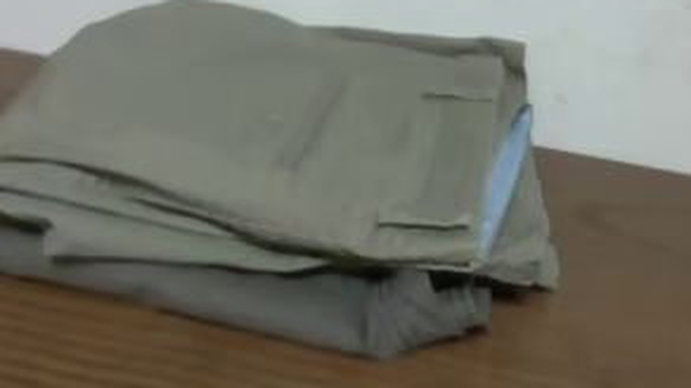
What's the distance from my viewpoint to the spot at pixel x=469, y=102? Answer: Around 492 mm
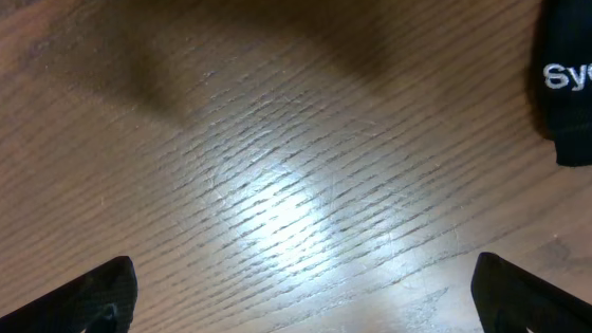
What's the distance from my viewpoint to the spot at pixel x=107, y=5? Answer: Around 115 mm
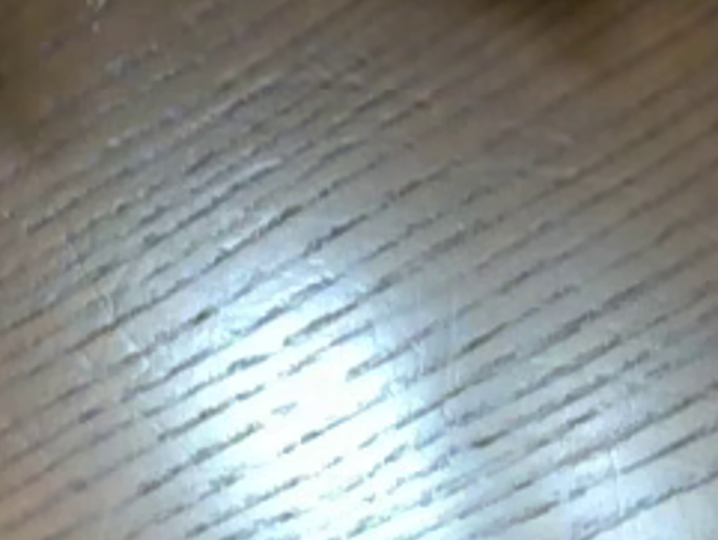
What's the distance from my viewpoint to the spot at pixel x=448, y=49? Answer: Around 127 mm
